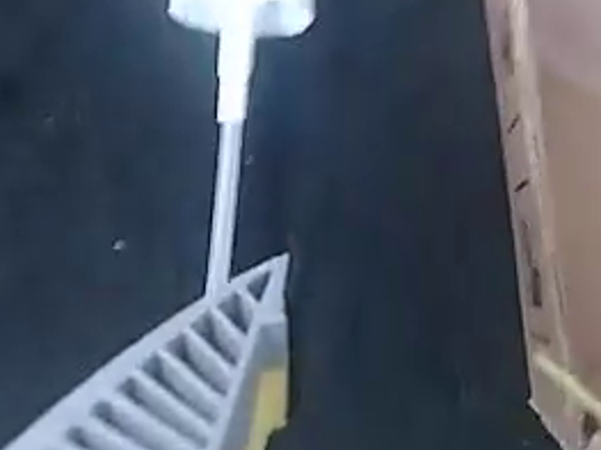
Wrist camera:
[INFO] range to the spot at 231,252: 18.4 cm.
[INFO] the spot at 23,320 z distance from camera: 18.9 cm.
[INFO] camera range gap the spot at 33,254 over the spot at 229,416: 8.3 cm.
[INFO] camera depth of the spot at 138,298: 18.7 cm.
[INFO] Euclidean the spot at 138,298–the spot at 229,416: 8.3 cm.
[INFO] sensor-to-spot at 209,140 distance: 18.7 cm.
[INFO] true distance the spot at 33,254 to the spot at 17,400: 2.5 cm.
